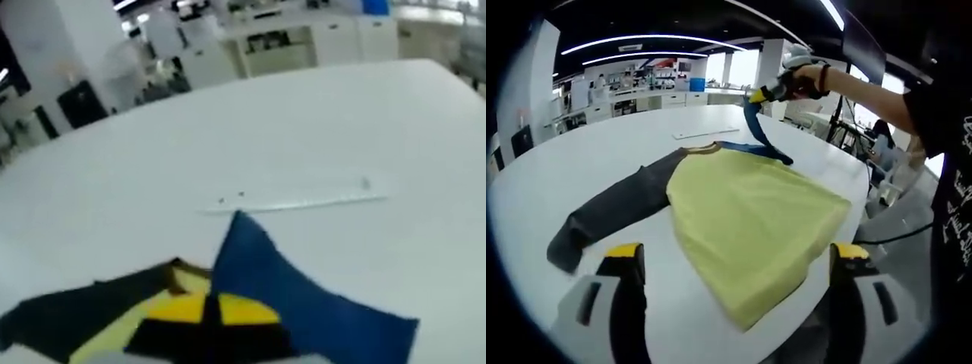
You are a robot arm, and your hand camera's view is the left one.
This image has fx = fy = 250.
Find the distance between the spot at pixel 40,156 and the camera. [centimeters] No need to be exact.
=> ~100 centimeters
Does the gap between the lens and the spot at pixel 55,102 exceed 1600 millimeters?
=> yep
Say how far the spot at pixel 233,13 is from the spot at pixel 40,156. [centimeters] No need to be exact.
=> ~432 centimeters
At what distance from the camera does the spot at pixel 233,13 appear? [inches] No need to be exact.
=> ~156 inches
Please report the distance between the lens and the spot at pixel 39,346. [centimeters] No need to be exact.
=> ~24 centimeters
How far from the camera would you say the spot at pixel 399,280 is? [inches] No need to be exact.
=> ~10 inches
